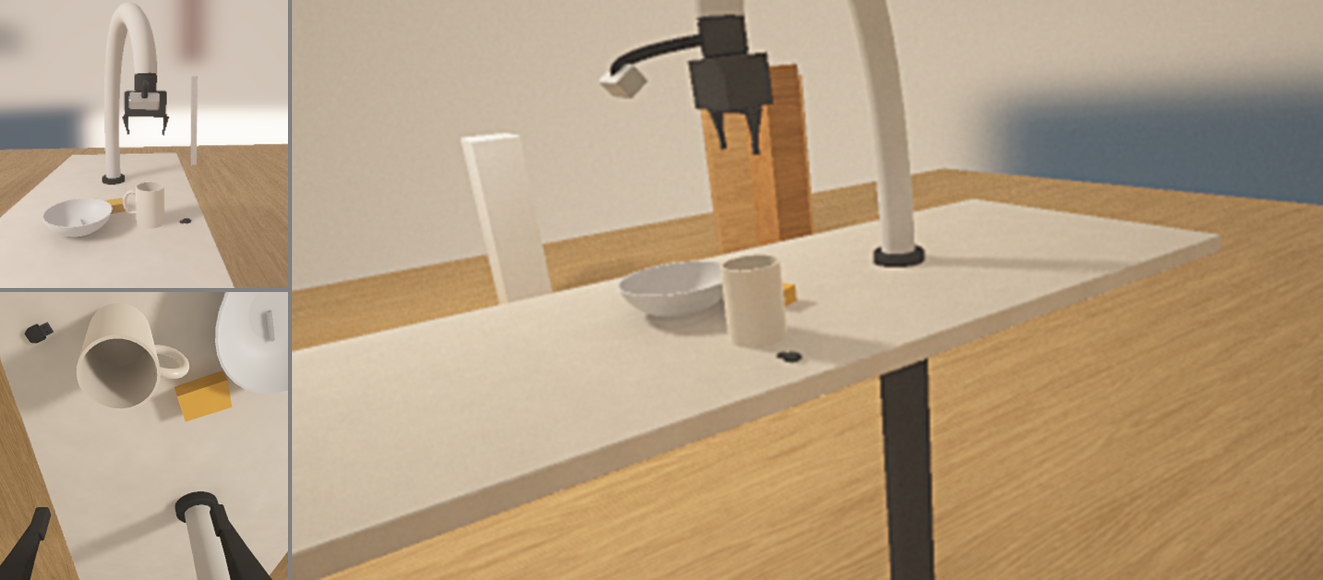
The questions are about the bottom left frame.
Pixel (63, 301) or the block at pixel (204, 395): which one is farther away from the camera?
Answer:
block at pixel (204, 395)
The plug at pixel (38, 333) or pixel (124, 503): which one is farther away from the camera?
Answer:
pixel (124, 503)
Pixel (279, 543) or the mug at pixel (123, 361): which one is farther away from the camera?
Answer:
pixel (279, 543)
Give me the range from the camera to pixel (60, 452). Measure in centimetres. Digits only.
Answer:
43.2
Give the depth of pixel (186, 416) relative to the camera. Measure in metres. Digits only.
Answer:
0.367
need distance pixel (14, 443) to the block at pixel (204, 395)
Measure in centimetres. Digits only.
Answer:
125.0
